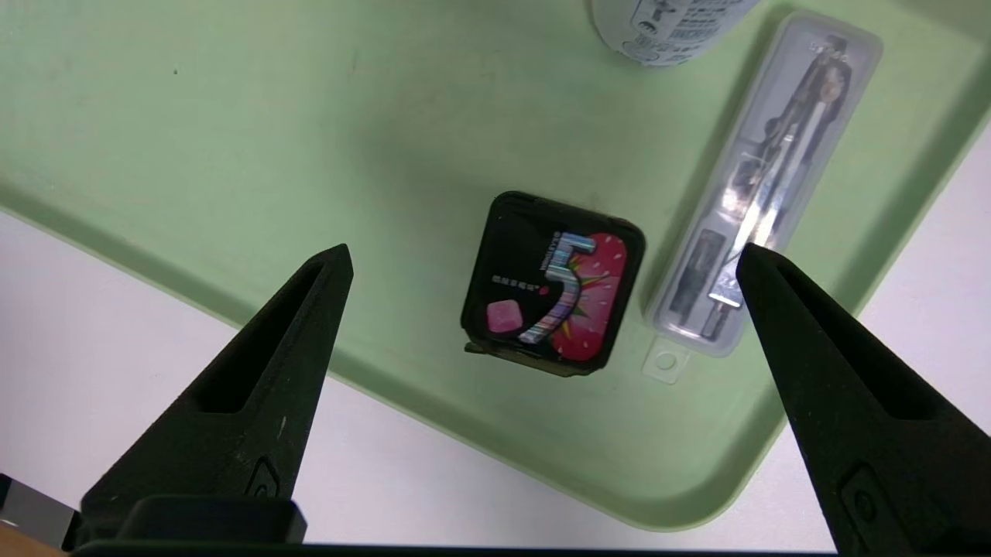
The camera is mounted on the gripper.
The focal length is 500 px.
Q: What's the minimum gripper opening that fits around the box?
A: That'd be about 4.1 cm.
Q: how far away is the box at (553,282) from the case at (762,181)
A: About 10.5 cm, straight-line.
